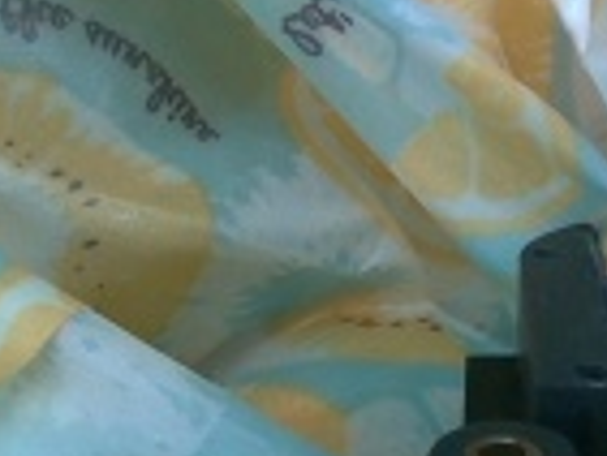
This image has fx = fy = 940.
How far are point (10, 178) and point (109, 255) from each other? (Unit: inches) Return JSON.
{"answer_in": 0.6}
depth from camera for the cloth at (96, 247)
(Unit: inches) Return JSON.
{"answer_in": 4.7}
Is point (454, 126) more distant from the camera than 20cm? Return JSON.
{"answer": false}
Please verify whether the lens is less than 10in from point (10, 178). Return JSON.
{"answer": true}
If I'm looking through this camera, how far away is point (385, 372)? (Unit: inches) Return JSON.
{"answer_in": 4.5}
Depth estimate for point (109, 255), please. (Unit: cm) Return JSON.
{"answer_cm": 12.0}
